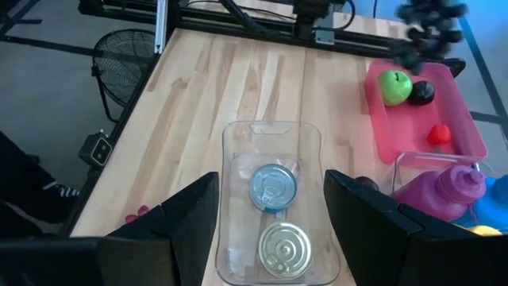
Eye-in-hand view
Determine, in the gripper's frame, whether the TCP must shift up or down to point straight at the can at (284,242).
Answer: down
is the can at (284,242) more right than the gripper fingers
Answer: yes
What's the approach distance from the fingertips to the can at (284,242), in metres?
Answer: 0.227
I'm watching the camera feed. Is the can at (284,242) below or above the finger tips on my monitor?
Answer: below
